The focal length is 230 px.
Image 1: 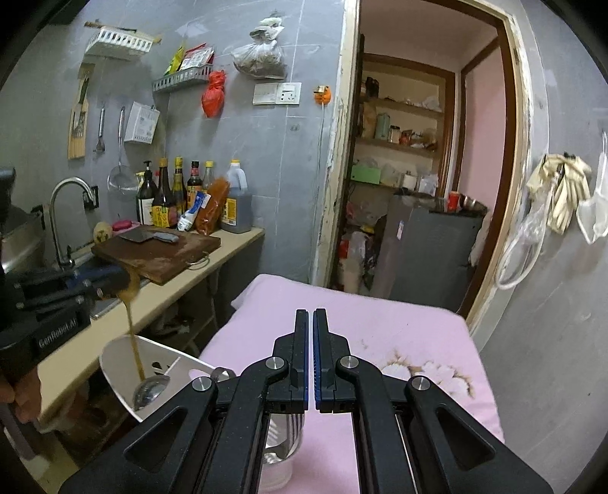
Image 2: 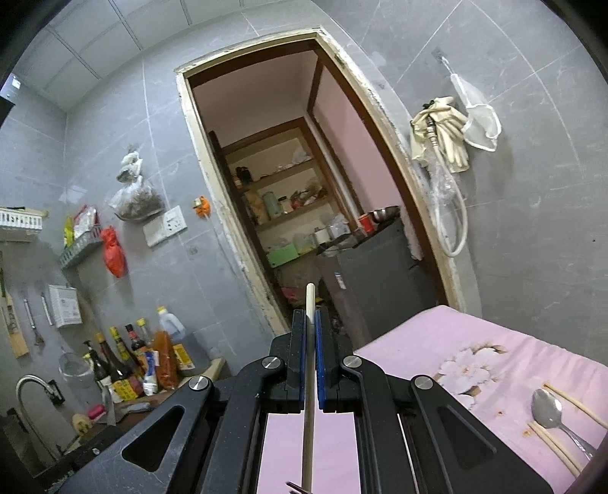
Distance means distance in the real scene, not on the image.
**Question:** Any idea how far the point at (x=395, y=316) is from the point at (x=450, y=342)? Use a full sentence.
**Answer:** The real-world distance between the point at (x=395, y=316) and the point at (x=450, y=342) is approximately 36.4 inches.

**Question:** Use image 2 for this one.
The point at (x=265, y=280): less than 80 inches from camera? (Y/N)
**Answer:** Y.

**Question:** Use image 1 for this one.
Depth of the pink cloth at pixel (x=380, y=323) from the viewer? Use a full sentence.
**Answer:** From where the picture was taken, the pink cloth at pixel (x=380, y=323) is about 16.9 inches away.

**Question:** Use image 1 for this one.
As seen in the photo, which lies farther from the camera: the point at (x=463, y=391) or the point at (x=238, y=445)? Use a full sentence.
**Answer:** For the point at (x=463, y=391) versus the point at (x=238, y=445), the deeper object is the point at (x=463, y=391).

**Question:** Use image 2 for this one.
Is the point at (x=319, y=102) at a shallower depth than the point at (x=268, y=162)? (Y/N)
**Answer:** Y.

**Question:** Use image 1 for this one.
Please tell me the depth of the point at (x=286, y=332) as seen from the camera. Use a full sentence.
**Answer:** Seen from the camera, the point at (x=286, y=332) lies at a depth of 15.2 inches.

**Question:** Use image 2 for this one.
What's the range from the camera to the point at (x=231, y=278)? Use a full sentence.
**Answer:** In camera coordinates, the point at (x=231, y=278) has a depth of 29.6 inches.

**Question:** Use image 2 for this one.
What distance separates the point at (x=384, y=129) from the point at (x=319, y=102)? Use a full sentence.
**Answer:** distance from the point at (x=384, y=129) to the point at (x=319, y=102) is roughly 42.2 inches

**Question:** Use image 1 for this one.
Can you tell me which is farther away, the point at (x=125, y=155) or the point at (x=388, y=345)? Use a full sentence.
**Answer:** Measured from the camera, the farther of the point at (x=125, y=155) and the point at (x=388, y=345) is the point at (x=125, y=155).

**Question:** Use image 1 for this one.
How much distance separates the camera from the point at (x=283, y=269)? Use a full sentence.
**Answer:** From the look of it, the point at (x=283, y=269) is 35.9 inches from the camera.

